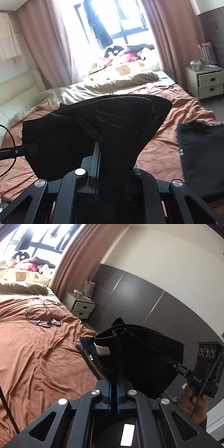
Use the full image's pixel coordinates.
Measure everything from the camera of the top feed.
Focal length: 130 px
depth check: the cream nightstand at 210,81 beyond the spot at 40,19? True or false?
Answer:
false
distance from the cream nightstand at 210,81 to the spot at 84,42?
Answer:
approx. 193 cm
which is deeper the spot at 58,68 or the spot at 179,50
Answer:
the spot at 58,68
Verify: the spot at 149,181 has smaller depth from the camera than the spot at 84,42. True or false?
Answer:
true
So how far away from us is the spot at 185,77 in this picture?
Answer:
approx. 162 cm
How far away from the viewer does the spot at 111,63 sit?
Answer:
approx. 197 cm
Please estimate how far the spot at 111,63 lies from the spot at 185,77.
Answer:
approx. 111 cm
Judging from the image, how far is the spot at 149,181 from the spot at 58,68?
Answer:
approx. 207 cm
